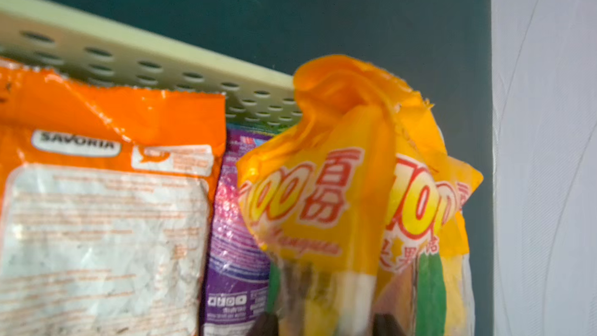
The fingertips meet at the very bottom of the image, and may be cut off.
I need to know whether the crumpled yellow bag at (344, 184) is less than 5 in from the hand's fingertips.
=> yes
